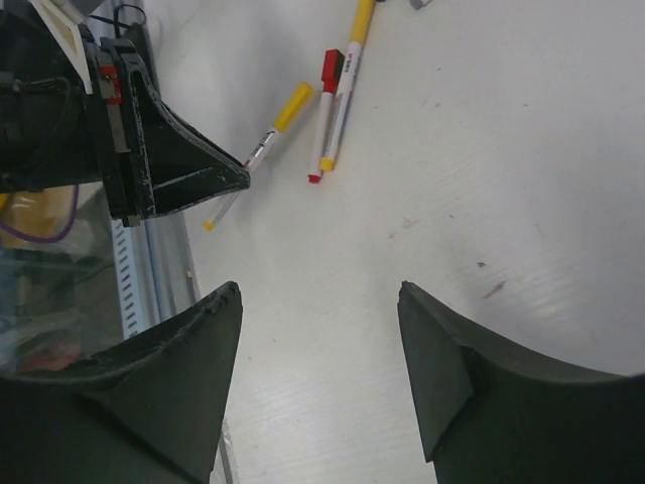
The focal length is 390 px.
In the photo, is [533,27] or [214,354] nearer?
[214,354]

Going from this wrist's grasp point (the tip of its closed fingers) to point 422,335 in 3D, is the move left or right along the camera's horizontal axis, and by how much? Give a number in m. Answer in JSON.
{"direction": "right", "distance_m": 0.030}

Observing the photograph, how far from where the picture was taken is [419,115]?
267 millimetres

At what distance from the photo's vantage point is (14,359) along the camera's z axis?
0.561 meters

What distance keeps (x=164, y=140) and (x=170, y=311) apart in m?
0.194

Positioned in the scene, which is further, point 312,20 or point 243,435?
point 312,20

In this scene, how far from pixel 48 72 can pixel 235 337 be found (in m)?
0.179

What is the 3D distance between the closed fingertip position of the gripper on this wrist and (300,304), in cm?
14.9

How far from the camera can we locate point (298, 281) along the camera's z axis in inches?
11.80

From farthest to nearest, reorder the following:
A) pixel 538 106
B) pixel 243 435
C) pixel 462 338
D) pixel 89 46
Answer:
pixel 243 435 → pixel 538 106 → pixel 89 46 → pixel 462 338

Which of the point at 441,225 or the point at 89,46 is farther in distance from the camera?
the point at 441,225

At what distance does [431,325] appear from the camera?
105 mm

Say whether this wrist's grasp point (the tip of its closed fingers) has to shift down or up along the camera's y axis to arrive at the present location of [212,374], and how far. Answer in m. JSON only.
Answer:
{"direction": "down", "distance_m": 0.019}

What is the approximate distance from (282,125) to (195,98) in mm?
156

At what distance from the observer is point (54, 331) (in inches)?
20.26

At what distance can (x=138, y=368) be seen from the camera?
70 mm

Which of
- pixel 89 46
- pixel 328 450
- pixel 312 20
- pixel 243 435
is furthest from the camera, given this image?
pixel 312 20

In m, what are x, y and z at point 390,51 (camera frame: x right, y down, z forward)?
(0.049, -0.142, 0.288)

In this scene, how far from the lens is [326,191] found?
29.9 centimetres

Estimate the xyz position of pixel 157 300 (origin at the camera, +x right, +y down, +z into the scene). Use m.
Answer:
(-0.167, 0.056, 0.393)

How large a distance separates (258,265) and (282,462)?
5.85 inches

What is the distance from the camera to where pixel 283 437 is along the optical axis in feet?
0.935

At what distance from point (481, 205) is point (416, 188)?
0.043 meters

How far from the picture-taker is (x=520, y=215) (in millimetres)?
222

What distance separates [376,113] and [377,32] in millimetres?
67

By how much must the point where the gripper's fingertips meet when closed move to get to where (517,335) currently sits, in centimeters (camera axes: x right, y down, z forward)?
(10.8, 3.2, 6.4)

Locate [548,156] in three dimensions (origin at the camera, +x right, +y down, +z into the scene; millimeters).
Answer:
(127, -50, 219)
